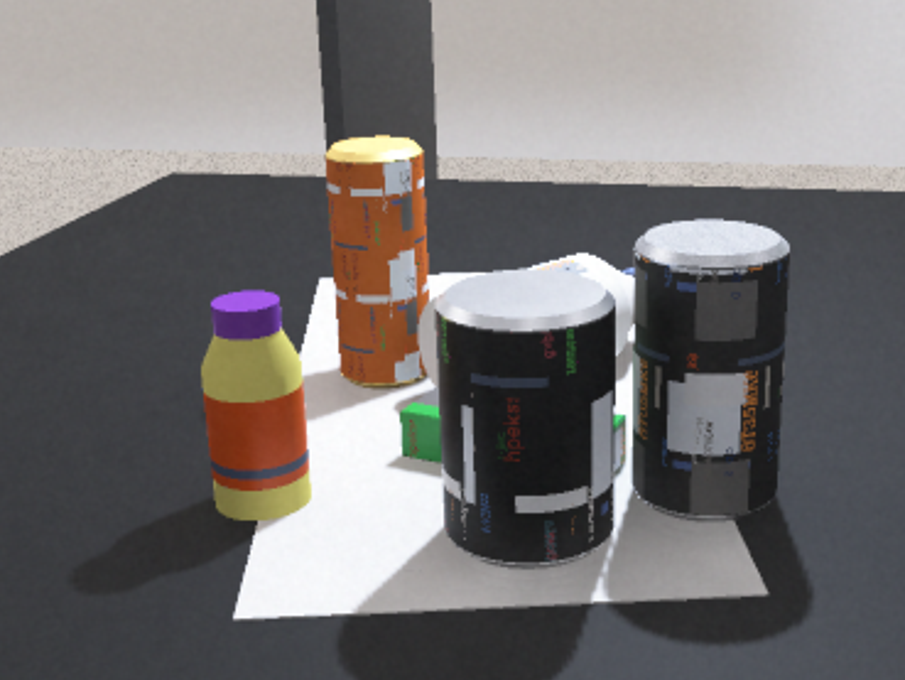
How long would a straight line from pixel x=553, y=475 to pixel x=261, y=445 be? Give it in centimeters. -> 14
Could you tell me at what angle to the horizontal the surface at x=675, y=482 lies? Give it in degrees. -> 90
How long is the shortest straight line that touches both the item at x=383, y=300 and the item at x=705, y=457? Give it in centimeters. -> 17
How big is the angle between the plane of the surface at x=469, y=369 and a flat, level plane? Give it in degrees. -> 90
